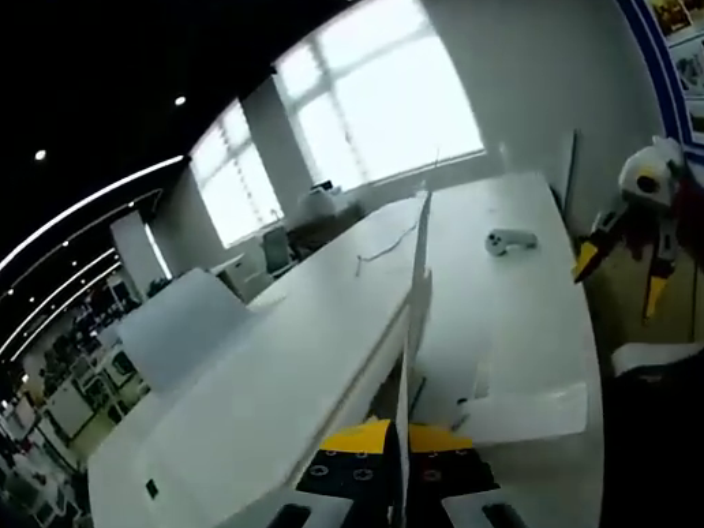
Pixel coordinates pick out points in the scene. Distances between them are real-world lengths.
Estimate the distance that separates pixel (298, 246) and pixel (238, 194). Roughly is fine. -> Approximately 1.5m.
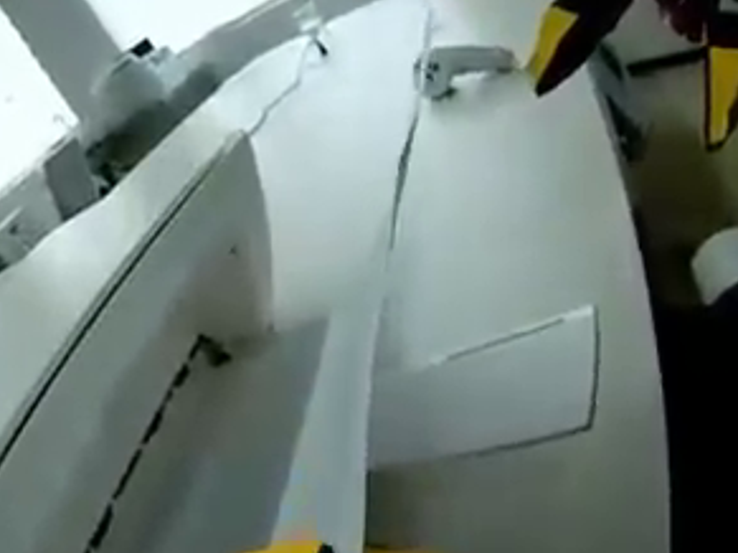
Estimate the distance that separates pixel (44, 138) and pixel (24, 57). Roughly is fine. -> Approximately 0.6m.
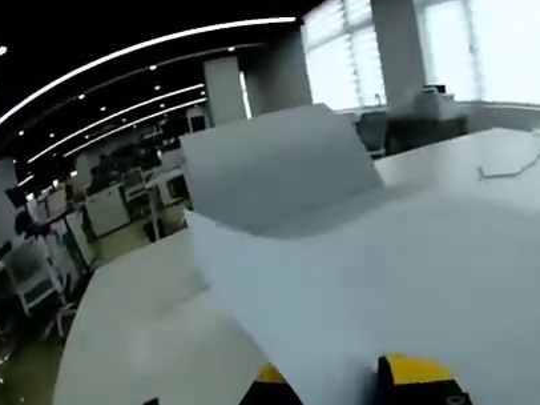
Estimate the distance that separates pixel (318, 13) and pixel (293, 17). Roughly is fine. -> Approximately 0.4m.
